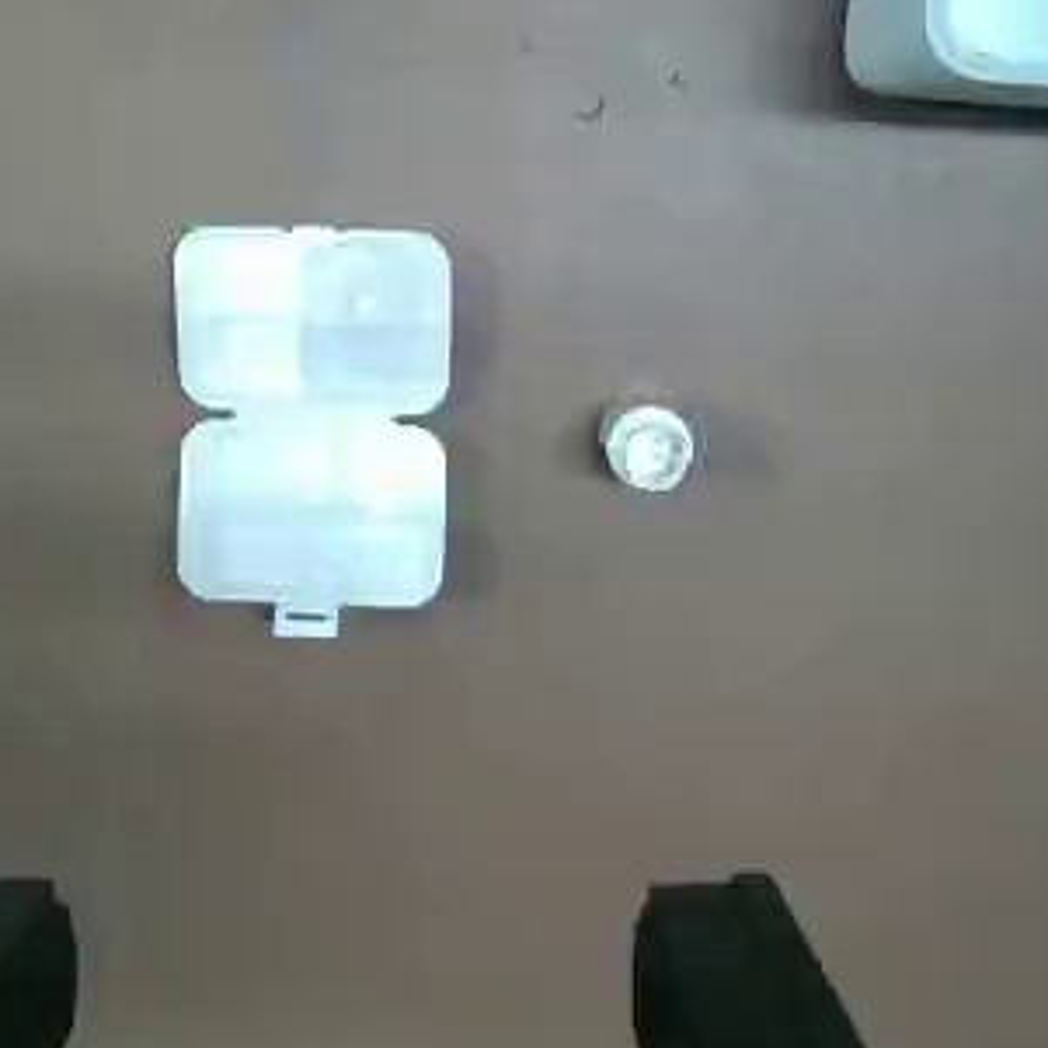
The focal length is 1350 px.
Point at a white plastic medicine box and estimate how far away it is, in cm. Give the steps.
Pixel: (311, 329)
Opposite edges: (313, 228), (313, 635)
Span in pixels = 635 − 228 = 407 px
Real span ≈ 16.4 cm
Depth = focal length × real span ÷ span in pixels = 1350 × 16.4 ÷ 407 = 54.4 cm
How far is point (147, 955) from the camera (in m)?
0.62
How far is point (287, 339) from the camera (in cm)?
54.6
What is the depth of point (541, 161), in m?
0.55
